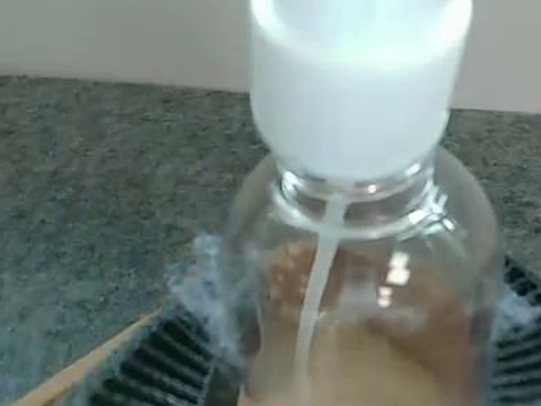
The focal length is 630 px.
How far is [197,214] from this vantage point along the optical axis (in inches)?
10.22

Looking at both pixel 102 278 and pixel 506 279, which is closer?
pixel 506 279

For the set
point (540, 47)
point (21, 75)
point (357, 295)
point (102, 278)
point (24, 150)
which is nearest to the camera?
point (357, 295)

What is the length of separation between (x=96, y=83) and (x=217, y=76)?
6.4 cm

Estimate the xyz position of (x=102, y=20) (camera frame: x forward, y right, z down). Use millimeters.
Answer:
(310, -82, -89)

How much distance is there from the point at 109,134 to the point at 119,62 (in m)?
0.048

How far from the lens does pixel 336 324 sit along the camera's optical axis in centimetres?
10.6

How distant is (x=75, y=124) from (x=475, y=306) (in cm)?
24.8

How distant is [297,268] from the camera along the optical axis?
0.346ft

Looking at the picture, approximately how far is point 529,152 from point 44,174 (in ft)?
0.693

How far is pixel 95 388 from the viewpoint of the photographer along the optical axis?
9.4cm

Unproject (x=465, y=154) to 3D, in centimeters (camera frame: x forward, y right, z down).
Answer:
(27.0, 8.4, -2.1)

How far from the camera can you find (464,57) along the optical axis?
0.918 feet

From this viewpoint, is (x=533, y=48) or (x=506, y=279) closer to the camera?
(x=506, y=279)

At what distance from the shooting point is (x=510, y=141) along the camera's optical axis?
27.3cm

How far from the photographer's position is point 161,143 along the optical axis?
294mm

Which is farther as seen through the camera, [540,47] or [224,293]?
[540,47]

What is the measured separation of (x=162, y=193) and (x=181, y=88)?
7.6 centimetres

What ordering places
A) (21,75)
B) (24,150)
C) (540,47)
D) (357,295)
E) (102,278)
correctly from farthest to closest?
(21,75)
(24,150)
(540,47)
(102,278)
(357,295)

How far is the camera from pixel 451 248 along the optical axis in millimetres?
104

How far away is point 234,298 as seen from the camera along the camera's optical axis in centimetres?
11.1

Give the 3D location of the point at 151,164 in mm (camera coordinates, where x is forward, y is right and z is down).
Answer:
(284, -53, -17)

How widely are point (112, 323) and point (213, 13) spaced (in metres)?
0.148
